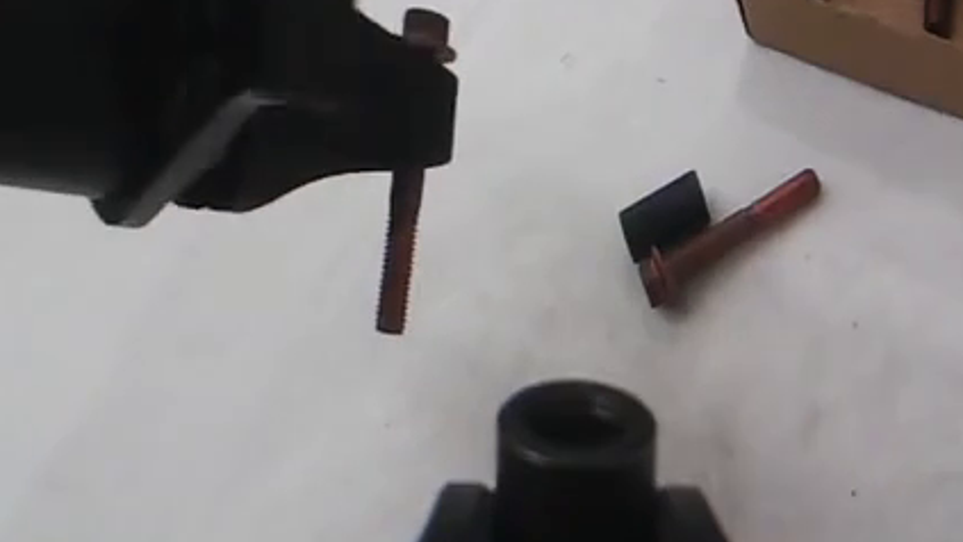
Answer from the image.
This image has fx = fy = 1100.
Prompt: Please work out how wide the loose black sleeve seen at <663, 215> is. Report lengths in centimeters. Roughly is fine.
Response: 2

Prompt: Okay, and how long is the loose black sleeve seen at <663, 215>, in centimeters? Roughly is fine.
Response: 3

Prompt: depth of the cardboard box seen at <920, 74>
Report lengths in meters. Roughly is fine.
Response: 0.36

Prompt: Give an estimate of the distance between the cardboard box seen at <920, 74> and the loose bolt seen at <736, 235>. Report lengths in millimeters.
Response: 78

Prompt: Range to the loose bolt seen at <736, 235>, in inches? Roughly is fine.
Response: 15

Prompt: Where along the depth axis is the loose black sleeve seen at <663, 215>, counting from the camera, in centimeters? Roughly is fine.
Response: 37

